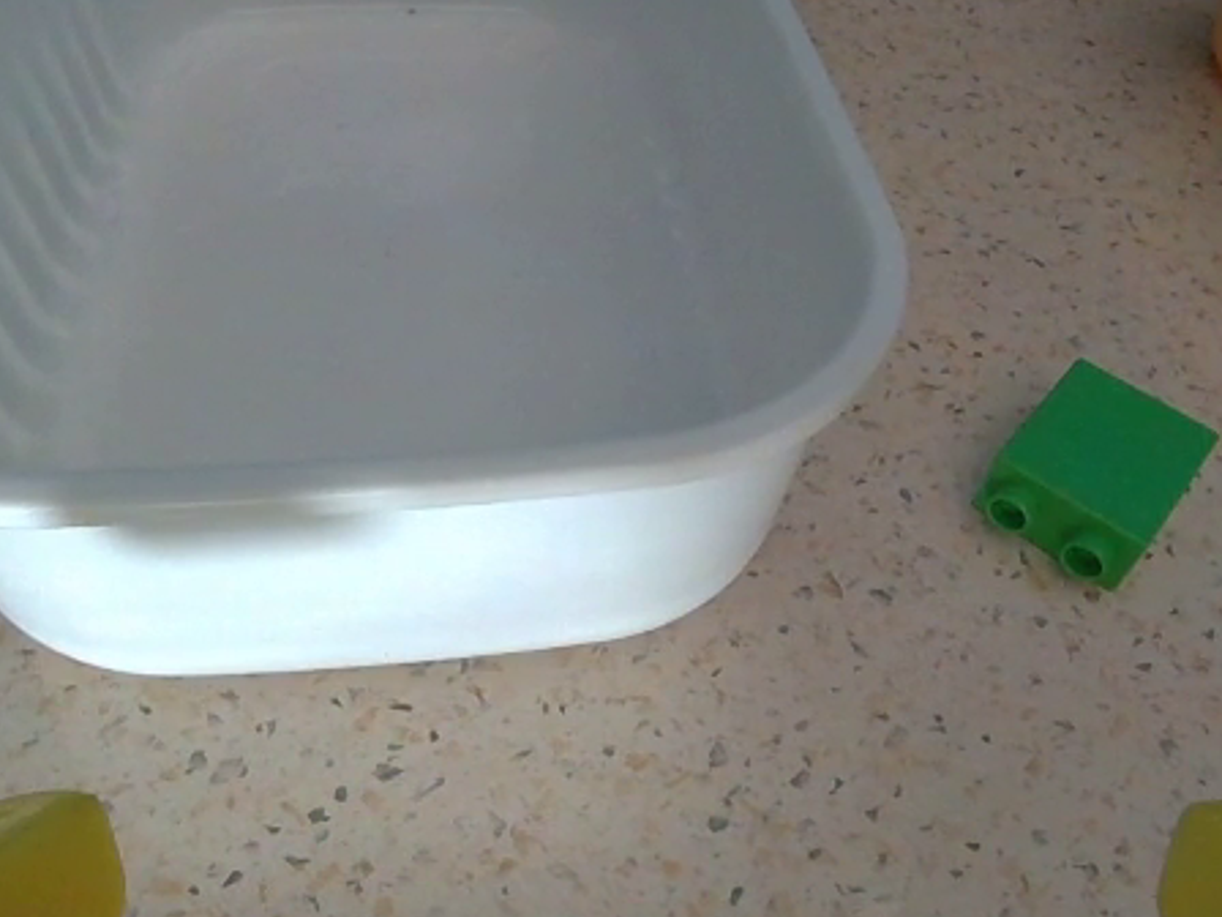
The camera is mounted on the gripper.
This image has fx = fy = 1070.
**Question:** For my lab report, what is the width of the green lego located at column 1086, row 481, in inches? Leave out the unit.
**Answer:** 1.2

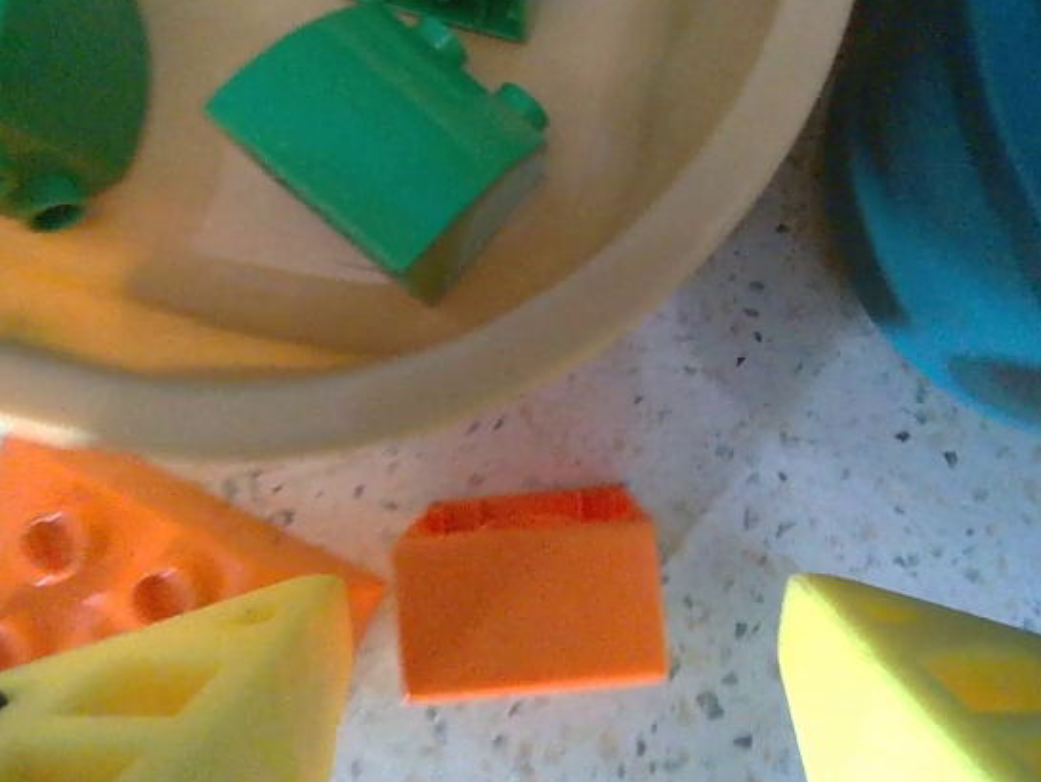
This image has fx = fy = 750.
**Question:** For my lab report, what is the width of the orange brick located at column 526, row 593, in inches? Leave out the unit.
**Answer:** 1.2

